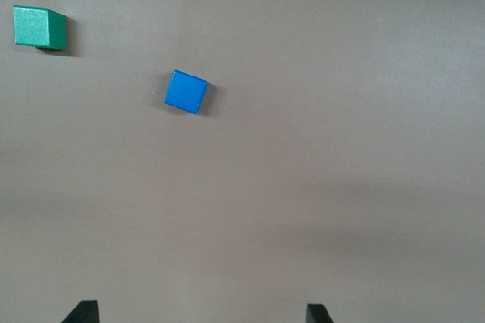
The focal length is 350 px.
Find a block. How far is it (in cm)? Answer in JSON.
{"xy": [38, 26], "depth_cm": 47.9}
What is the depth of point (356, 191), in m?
0.594
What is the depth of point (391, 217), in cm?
60.6
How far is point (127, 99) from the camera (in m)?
0.553
